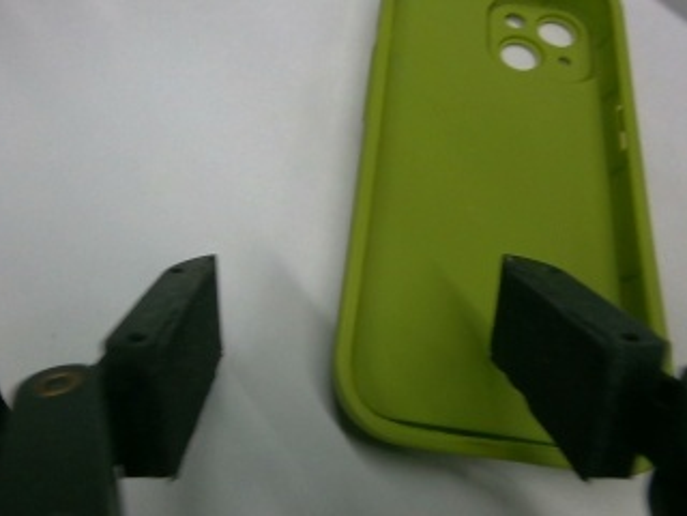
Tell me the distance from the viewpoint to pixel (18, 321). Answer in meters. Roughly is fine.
0.11 meters or so.
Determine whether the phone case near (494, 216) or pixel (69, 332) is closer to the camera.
Going with pixel (69, 332).
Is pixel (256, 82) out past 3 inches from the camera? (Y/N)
Y.
